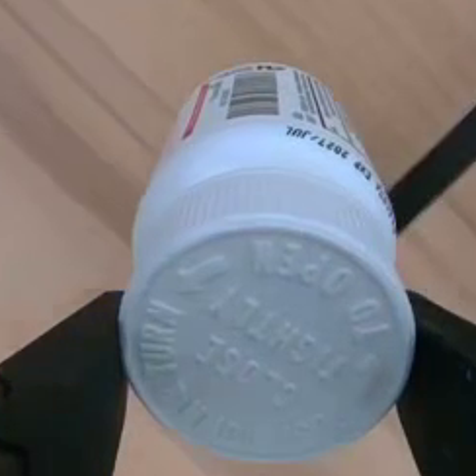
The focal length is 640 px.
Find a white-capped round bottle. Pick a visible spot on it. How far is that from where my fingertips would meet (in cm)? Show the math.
Where the fingertips would meet: at (266, 316), depth ≈ 10.9 cm
White-capped round bottle: at (268, 311), depth ≈ 8.8 cm
Forward = object depth − fingertip depth = 8.8 − 10.9 = -2.1 cm
Right of the fingertips ≈ -0.2 cm
Down from the fingertips ≈ -0.4 cm
Straight-line distance = √(forward² + right² + down²) = √((-2.1)² + (-0.2)² + (-0.4)²) = 2.1 cm
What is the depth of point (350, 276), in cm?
8.6
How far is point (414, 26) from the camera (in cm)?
20.2
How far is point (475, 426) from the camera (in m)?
0.078
